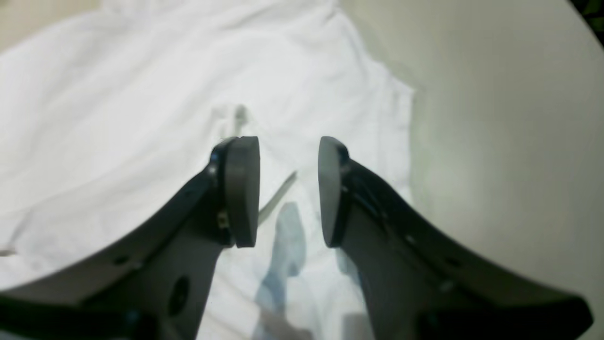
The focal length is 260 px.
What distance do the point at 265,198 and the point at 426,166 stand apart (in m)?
0.125

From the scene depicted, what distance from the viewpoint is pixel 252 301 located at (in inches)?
6.97

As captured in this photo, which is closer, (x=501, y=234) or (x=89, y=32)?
(x=501, y=234)

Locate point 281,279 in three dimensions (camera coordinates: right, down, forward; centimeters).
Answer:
(-1.5, 7.6, 18.0)

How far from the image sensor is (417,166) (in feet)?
0.643

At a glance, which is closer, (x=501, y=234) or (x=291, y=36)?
(x=501, y=234)

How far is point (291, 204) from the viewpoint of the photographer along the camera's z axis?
197mm

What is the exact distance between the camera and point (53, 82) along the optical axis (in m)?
0.267

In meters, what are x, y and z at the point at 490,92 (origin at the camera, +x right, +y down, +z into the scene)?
(0.155, -0.064, 0.212)

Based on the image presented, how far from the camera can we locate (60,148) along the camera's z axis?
0.780ft

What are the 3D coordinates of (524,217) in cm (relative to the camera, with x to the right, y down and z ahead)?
(15.3, 3.3, 17.6)

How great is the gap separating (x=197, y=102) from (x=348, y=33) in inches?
6.14

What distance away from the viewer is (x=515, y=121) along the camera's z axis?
20.2 centimetres

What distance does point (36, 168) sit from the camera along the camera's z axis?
0.766 feet

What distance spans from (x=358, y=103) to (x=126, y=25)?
0.892ft

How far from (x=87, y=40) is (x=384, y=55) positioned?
31.7 centimetres

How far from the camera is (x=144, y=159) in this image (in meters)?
0.224

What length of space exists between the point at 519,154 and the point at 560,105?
59 mm

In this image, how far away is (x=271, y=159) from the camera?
21.0 cm

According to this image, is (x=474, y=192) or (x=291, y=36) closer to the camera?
(x=474, y=192)

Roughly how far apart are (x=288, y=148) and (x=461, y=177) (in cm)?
13.2
